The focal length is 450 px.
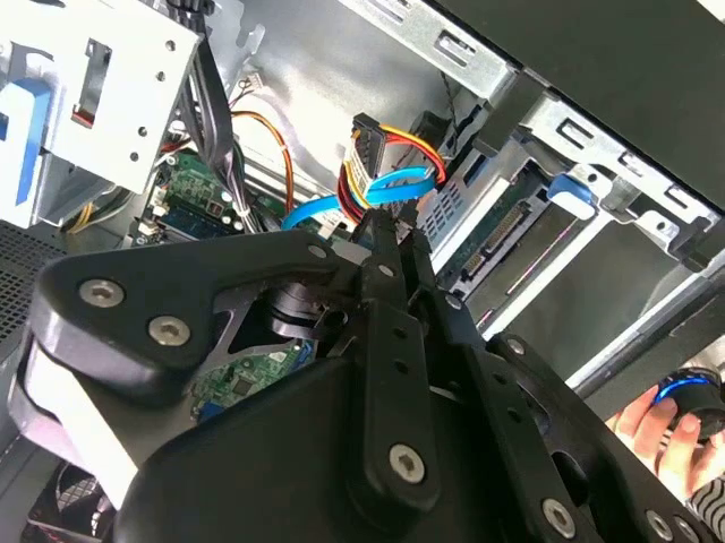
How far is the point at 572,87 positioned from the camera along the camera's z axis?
129 mm

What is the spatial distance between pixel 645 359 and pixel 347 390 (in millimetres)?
156

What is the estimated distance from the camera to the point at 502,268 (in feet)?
0.61

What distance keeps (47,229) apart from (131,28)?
242mm

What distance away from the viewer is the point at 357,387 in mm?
77

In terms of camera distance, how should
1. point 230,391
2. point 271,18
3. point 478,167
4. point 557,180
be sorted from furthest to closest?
1. point 230,391
2. point 271,18
3. point 478,167
4. point 557,180

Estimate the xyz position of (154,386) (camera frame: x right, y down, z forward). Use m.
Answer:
(-0.030, 0.017, 0.065)

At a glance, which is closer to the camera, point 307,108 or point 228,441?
point 228,441

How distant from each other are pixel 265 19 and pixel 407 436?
0.28m

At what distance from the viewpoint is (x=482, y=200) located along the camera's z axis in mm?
176

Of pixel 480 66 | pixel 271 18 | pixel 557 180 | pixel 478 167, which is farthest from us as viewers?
pixel 271 18

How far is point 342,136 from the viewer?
12.17 inches

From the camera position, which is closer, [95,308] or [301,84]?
[95,308]

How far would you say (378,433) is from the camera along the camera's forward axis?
0.07 meters

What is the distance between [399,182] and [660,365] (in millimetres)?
145

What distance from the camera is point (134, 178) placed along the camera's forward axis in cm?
15.8

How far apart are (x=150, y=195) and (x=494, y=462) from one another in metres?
0.31

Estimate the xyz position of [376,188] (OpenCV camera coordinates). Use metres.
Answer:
(0.008, -0.040, 0.223)

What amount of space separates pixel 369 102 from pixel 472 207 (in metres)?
0.15

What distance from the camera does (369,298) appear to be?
0.10m

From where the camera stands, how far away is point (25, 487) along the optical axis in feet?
1.01

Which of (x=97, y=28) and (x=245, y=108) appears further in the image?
(x=245, y=108)

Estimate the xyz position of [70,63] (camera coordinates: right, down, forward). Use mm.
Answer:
(-90, -64, 139)
